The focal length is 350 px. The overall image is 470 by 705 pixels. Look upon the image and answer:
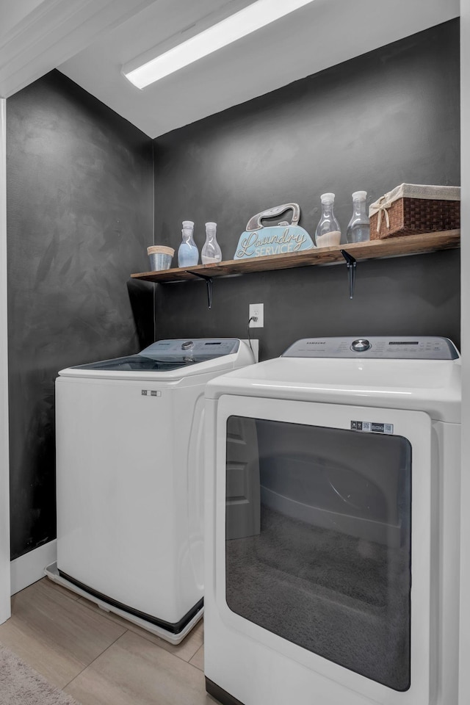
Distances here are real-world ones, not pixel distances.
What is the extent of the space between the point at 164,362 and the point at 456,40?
1917 mm

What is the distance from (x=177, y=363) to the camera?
62.4 inches

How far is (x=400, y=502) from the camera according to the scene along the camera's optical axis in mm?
800

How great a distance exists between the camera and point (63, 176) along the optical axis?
1779 mm

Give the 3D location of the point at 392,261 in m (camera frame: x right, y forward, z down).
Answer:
(0.73, 1.62, -0.42)

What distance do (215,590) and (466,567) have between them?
71 cm

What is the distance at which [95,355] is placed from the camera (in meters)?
1.96

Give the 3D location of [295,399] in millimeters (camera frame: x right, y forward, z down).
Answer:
(161, 926, 126)

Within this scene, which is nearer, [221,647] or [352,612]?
[352,612]

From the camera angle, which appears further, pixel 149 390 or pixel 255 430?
pixel 149 390

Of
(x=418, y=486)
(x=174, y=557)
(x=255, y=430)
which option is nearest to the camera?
(x=418, y=486)

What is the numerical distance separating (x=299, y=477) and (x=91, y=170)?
1.94 m

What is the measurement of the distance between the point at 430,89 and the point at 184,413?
5.81ft

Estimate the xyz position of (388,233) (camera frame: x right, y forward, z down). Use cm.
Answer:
(62, 140, -48)

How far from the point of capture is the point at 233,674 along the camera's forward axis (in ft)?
3.36

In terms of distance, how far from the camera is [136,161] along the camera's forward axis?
2.27 meters

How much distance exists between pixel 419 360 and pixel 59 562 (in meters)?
1.80

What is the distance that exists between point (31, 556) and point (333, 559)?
4.73 feet

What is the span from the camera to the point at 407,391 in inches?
31.2

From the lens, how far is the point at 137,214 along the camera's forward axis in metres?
2.26

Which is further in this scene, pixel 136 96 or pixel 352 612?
pixel 136 96

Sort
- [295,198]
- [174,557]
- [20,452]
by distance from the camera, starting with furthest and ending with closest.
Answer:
[295,198] > [20,452] > [174,557]

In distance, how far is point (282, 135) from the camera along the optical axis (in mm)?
1927
